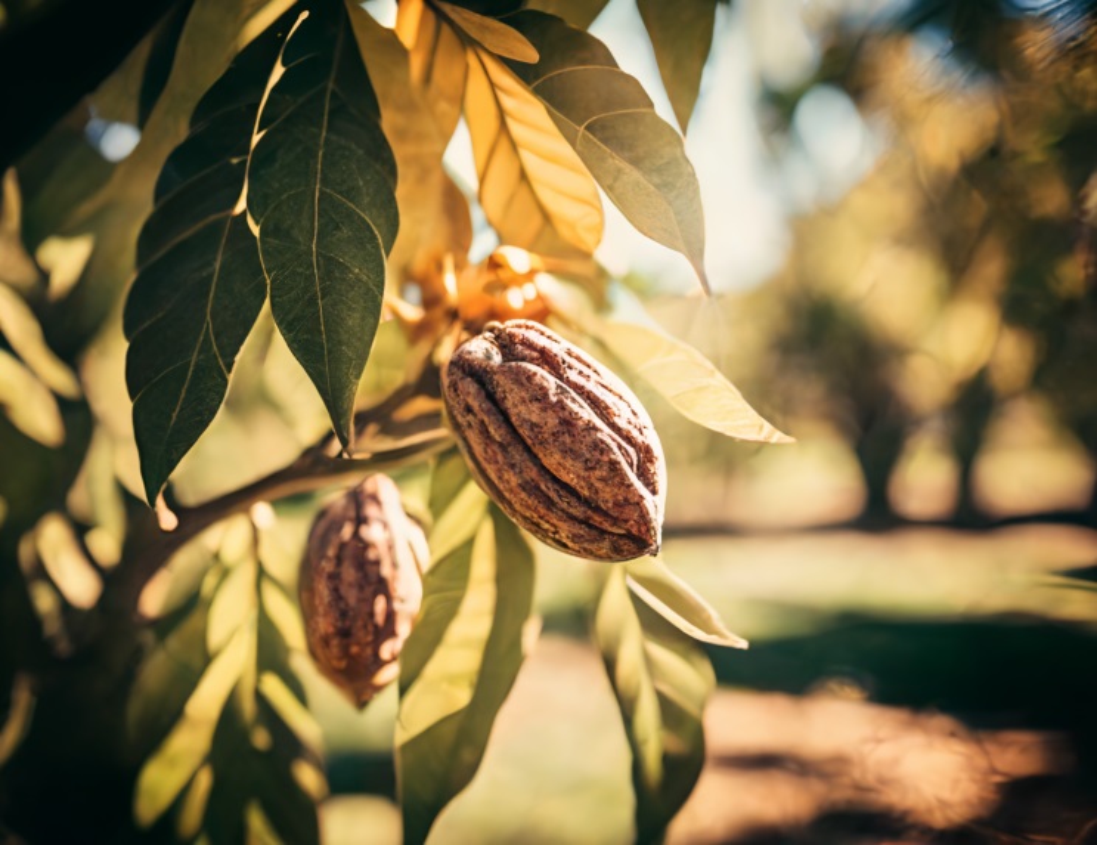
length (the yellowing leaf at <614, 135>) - 157 mm
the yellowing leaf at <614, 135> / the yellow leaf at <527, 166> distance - 68 mm
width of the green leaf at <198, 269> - 58 mm
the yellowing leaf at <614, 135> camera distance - 484 mm
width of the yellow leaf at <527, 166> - 52 mm
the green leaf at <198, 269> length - 227 mm
